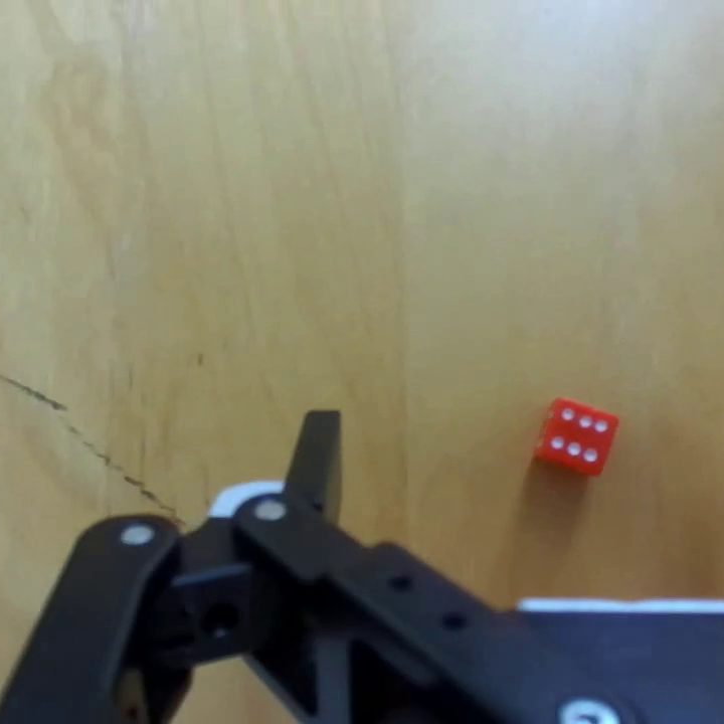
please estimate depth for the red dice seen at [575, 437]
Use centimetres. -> It's roughly 17.3 centimetres from the lens.
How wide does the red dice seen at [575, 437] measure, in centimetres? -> About 1.7 centimetres.
